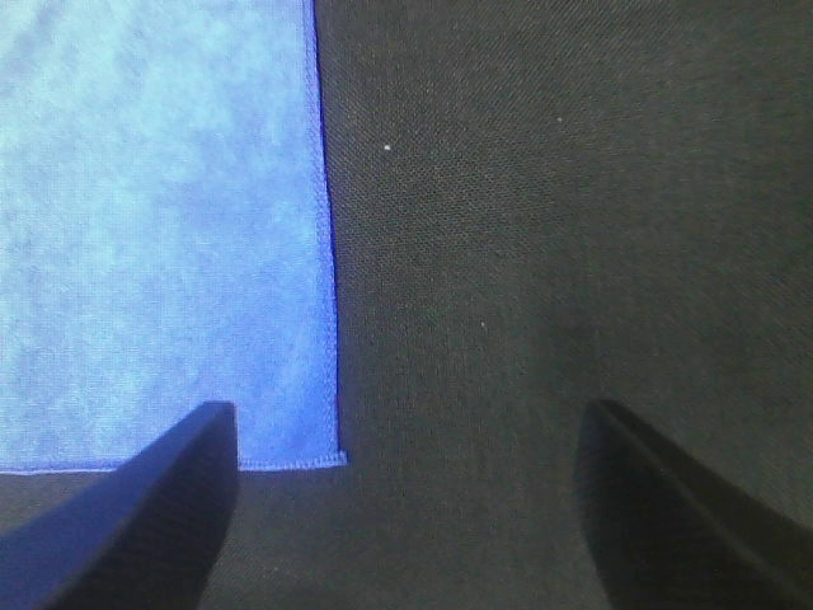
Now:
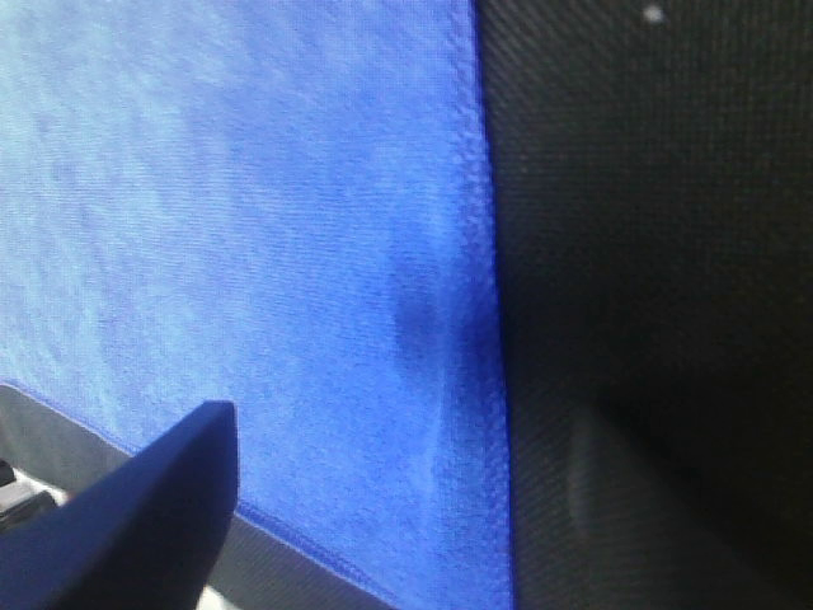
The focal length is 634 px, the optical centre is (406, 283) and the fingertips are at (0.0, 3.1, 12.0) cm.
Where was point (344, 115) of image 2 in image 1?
[258, 190]
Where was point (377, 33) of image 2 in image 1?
[279, 154]
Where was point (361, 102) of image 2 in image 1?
[268, 183]
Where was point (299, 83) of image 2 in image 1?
[233, 177]
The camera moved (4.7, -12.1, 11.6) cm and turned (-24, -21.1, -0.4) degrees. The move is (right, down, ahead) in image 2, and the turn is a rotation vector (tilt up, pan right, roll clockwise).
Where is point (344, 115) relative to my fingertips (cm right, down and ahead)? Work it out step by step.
In image 1: (258, 190)
Lens distortion: small
Corrected for the turn = (258, 190) rotated by (24, 21.1, 0.4) degrees = (495, -117)
Shift in y = -117 − 115 = -232 px
Pixels from centre = -117 − 283 = -400 px
Depth = (focal length × move down − pixels from centre × move ahead) ÷ shift = (634 × (-12.1) − (-400) × 11.6) ÷ (-232) = (-7671.4 − (-4640)) ÷ (-232) = -3031.4 ÷ (-232) = 13.1 cm
Right of the camera = (x − centre x) × depth ÷ focal length = (344 − 406) × 13.1 ÷ 634 = -1.3 cm
Down from the camera = (y − centre y) × depth ÷ focal length = (115 − 283) × 13.1 ÷ 634 = -3.5 cm
Offset = (right, down, depth) − fingertips = (-1.3, -3.5, 13.1) − (0.0, 3.1, 12.0) = (-1.3, -6.6, 1.1) cm
Would the fingertips close on that exact spot? no
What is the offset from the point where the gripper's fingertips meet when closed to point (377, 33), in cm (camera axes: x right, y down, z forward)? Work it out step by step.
In image 1: (279, 154)
Lens distortion: small
Corrected for the turn = (279, 154) rotated by (24, 21.1, 0.4) degrees = (520, -170)
Shift in y = -170 − 33 = -203 px
Pixels from centre = -170 − 283 = -453 px
Depth = (focal length × move down − pixels from centre × move ahead) ÷ shift = (634 × (-12.1) − (-453) × 11.6) ÷ (-203) = (-7671.4 − (-5254.8)) ÷ (-203) = -2416.6 ÷ (-203) = 11.9 cm
Right of the camera = (x − centre x) × depth ÷ focal length = (377 − 406) × 11.9 ÷ 634 = -0.5 cm
Down from the camera = (y − centre y) × depth ÷ focal length = (33 − 283) × 11.9 ÷ 634 = -4.7 cm
Offset = (right, down, depth) − fingertips = (-0.5, -4.7, 11.9) − (0.0, 3.1, 12.0) = (-0.5, -7.8, -0.1) cm
Would the fingertips close on that exact spot? no
